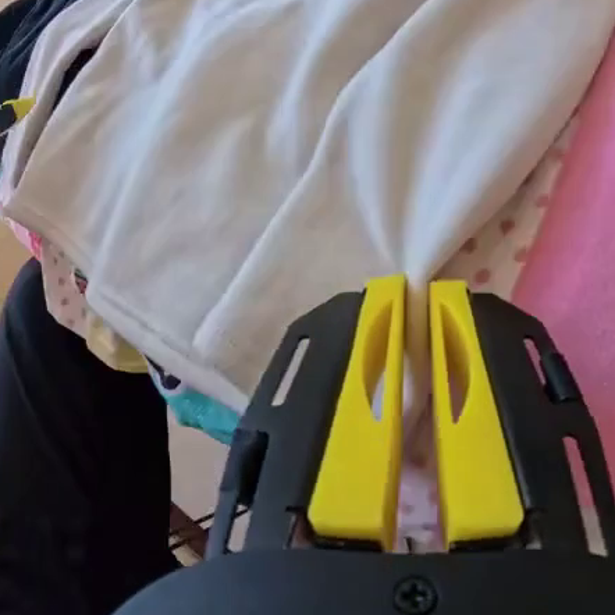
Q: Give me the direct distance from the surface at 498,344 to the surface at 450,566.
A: 2.2 inches
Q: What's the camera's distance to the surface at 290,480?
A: 2.7 inches
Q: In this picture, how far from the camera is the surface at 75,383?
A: 15.2 inches
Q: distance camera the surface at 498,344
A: 3.3 inches
